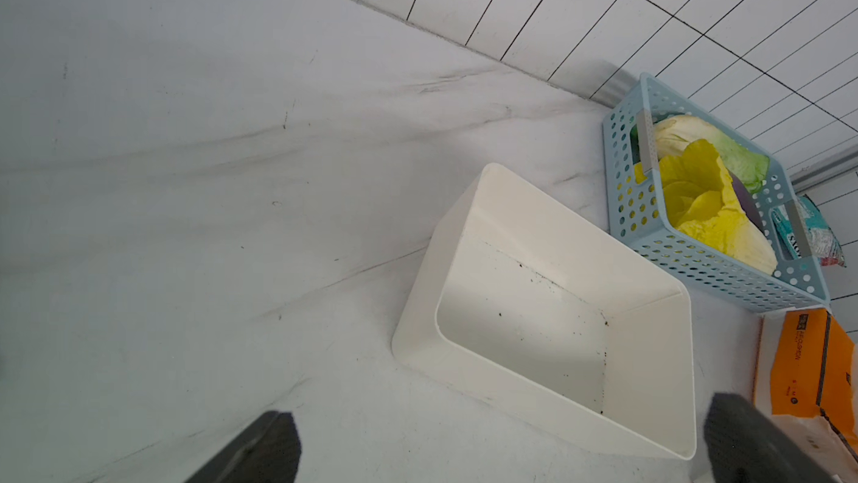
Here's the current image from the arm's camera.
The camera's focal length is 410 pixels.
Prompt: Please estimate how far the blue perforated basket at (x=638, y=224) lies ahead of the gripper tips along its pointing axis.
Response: about 31 centimeters

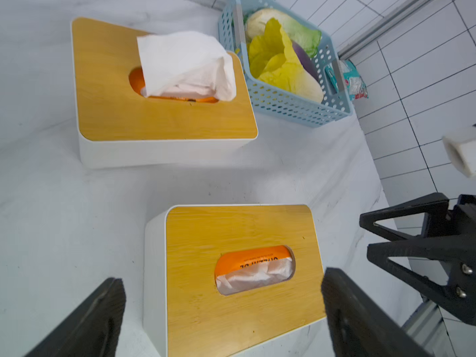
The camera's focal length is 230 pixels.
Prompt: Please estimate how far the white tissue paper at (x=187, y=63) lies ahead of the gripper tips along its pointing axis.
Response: about 16 centimeters

